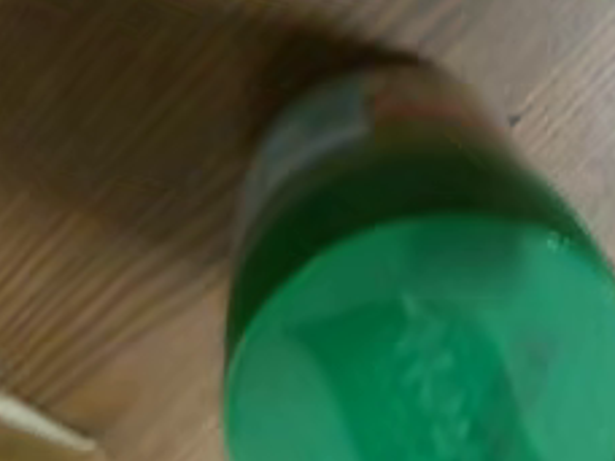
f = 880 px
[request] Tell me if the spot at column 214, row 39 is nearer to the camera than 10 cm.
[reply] no
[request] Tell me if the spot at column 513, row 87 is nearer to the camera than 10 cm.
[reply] no
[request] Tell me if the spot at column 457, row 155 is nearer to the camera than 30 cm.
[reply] yes
